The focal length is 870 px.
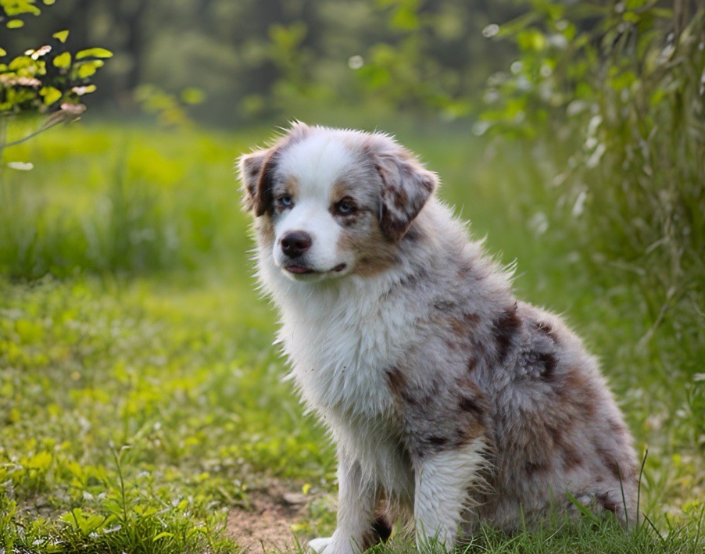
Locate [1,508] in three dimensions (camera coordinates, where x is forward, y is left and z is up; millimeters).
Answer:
(3364, 1363, -900)

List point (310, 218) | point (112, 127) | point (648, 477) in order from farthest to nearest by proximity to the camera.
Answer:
point (112, 127) → point (648, 477) → point (310, 218)

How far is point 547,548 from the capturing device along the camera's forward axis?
3.14 metres

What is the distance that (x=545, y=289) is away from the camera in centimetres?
663

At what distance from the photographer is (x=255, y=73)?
20638 mm

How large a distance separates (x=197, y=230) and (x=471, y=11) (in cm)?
1254

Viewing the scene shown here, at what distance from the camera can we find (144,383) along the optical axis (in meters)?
5.30

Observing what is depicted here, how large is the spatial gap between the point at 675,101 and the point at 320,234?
2.56 m

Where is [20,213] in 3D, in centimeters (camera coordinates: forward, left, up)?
(670, 257, 49)

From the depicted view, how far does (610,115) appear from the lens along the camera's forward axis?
566 cm

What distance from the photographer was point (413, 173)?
3394 millimetres

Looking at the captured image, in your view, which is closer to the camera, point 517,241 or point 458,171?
point 517,241

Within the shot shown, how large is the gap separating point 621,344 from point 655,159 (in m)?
1.28

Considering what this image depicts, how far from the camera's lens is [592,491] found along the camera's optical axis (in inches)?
132

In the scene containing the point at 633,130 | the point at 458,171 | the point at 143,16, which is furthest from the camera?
the point at 143,16

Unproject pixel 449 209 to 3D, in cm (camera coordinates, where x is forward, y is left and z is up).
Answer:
(373, -41, 29)

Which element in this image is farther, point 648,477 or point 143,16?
point 143,16

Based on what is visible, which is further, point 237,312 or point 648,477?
point 237,312

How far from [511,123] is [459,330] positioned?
11.4ft

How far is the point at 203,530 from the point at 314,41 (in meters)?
19.7

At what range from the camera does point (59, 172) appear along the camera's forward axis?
10178 mm

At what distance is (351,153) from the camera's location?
3359 mm

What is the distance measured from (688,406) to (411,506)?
1794 millimetres
